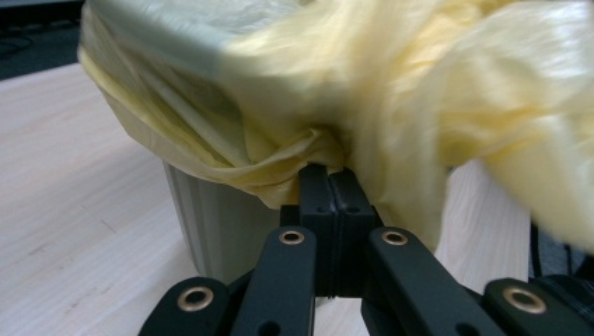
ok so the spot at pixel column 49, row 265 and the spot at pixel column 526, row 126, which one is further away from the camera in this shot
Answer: spot at pixel column 49, row 265
